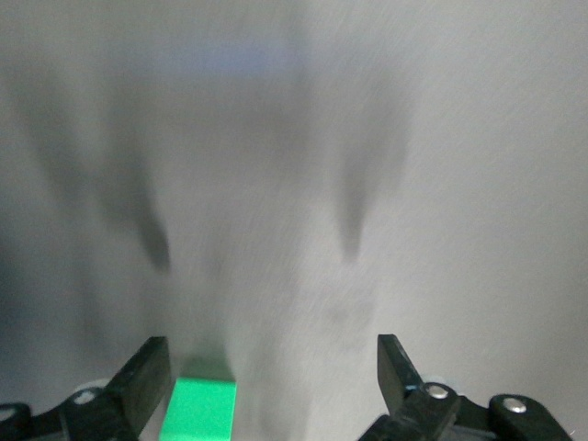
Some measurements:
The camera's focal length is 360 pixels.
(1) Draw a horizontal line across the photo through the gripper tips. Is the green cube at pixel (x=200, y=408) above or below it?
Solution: The green cube at pixel (x=200, y=408) appears below the gripper tips in the photo.
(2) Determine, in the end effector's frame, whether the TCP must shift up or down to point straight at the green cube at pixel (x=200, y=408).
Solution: Go down.
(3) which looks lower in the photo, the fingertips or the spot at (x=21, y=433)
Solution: In the photo, the spot at (x=21, y=433) appears lower than the fingertips.
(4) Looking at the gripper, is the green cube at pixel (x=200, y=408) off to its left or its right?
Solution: Left, as far as I can tell.
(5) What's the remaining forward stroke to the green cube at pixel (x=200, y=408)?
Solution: It's 0.018 metres.
